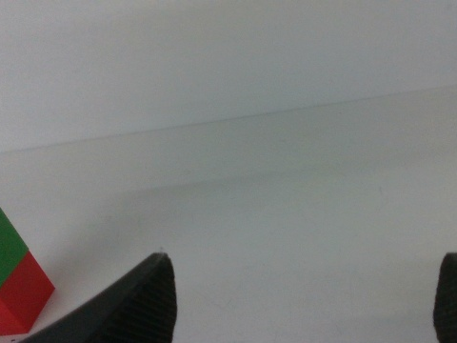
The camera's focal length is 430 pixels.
Query: lateral offset of the red cube at (17,295) from the end effector's fingertips.
Result: left: 22.6 centimetres
Query: Along the gripper's own up/down axis, how far is the red cube at (17,295) from the gripper's pointing line?
Result: down: 14.8 centimetres
Query: Report the distance the red cube at (17,295) lies ahead of the fingertips along the gripper's heading.
Result: 19.9 centimetres
